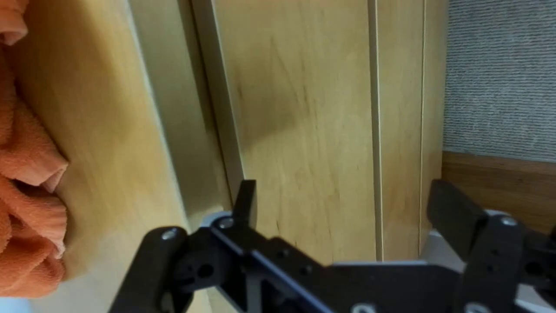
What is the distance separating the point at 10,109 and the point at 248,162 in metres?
0.15

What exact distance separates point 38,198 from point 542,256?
28.3cm

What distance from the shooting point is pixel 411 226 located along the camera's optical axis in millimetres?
578

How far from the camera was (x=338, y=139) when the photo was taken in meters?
0.28

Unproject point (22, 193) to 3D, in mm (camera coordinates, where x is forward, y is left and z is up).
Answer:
(215, 173, -24)

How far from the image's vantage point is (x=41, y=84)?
0.604 ft

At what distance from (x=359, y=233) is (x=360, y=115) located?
0.432 feet

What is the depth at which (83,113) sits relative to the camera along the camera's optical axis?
0.548 ft

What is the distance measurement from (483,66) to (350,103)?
0.57 m

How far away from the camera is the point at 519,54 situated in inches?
25.97

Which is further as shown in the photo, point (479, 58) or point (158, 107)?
point (479, 58)

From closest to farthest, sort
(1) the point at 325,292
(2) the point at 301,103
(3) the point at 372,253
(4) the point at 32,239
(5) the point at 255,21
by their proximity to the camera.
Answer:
(1) the point at 325,292 → (5) the point at 255,21 → (2) the point at 301,103 → (4) the point at 32,239 → (3) the point at 372,253

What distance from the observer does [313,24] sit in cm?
22.7

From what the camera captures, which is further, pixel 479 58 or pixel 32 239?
pixel 479 58

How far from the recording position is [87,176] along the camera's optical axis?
19.4 centimetres

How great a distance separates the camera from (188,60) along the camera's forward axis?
0.14m

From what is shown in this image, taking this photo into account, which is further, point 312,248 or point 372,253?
point 372,253

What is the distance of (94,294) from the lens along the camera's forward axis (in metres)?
0.29

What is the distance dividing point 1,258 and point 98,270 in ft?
0.21

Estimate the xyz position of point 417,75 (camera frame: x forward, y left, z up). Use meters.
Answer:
(0.504, -0.217, 0.130)

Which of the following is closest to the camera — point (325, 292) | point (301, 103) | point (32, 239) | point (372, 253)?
point (325, 292)

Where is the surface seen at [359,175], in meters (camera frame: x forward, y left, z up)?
(0.336, -0.084, -0.019)

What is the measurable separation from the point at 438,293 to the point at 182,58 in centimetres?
12.5
